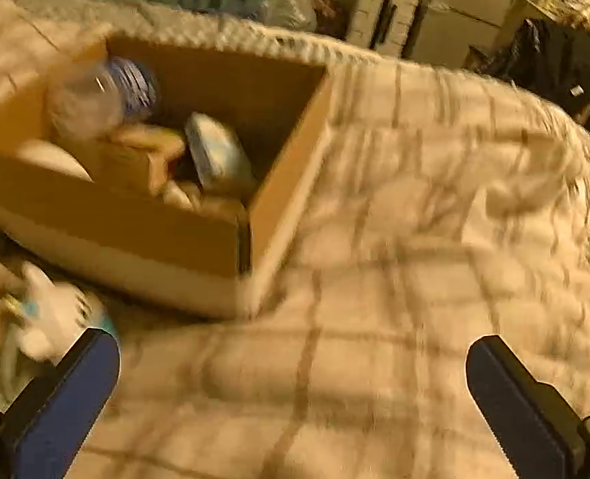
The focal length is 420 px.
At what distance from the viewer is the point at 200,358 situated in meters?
0.204

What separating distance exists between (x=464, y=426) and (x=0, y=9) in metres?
0.645

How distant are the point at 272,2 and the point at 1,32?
4.773 ft

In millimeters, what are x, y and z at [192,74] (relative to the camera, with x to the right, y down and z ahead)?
(-89, -142, 335)

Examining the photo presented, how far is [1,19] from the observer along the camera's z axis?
0.379 m

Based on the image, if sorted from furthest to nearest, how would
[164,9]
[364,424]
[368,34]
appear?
[368,34]
[164,9]
[364,424]

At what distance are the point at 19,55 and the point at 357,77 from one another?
1.248 feet

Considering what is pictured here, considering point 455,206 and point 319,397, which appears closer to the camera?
point 319,397

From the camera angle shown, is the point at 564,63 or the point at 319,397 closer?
the point at 319,397

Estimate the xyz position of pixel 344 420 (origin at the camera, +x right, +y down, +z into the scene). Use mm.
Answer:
(20, 75, 161)

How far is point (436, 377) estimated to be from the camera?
176mm

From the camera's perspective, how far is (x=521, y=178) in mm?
311

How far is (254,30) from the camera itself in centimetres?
57.7

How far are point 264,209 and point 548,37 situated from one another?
4.649 feet

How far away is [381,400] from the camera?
0.166 metres

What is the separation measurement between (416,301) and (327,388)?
0.291ft

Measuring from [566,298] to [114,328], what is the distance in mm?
302

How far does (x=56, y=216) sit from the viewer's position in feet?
0.704

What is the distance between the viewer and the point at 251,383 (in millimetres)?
185

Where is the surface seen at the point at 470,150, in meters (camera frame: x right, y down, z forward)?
(0.157, -0.077, 0.343)

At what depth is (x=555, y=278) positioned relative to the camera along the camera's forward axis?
0.859 feet

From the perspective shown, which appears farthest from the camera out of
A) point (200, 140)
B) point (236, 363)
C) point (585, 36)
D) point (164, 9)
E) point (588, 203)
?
point (585, 36)

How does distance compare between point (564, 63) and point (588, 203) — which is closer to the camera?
point (588, 203)
